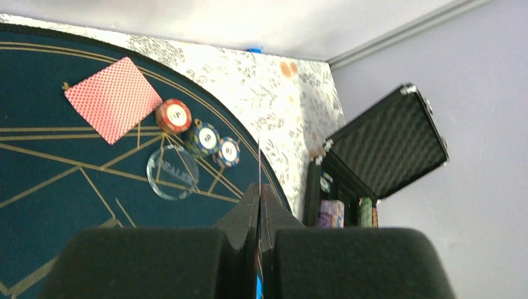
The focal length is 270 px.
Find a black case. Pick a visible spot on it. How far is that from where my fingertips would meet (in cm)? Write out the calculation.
Where the fingertips would meet: at (261, 186), depth ~ 14.9 cm
Black case: at (389, 146), depth ~ 60.1 cm
Forward = object depth - fingertip depth = 60.1 - 14.9 = 45.2 cm
Right of the fingertips ~ 28.2 cm
Down from the fingertips ~ -3.2 cm
Straight-line distance = sqrt(forward**2 + right**2 + down**2) = sqrt(45.2**2 + 28.2**2 + (-3.2)**2) = 53.4 cm
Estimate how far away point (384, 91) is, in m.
0.755
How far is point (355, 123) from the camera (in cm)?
53.9
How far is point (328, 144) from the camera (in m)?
0.549
